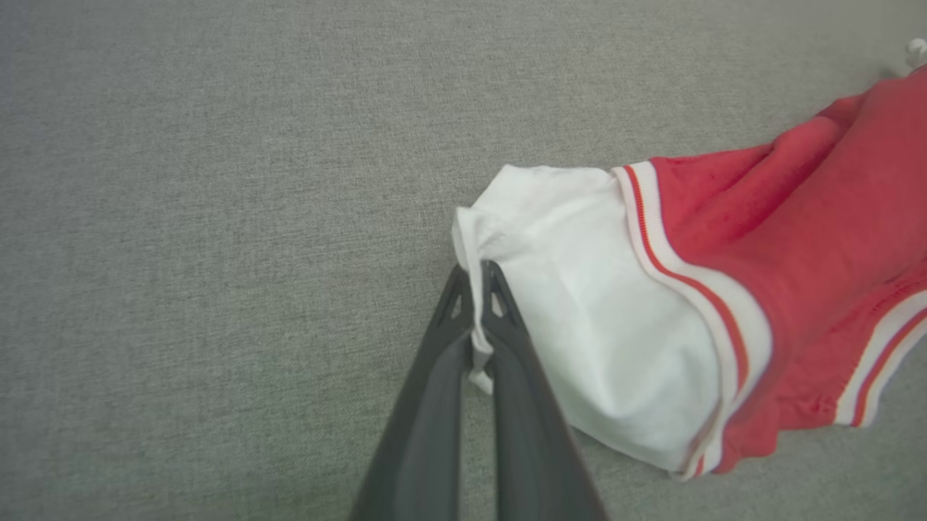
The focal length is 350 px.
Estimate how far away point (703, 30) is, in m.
0.232
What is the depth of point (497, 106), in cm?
18.0
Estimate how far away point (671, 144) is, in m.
0.183
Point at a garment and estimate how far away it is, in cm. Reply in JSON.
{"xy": [773, 229], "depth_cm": 13.2}
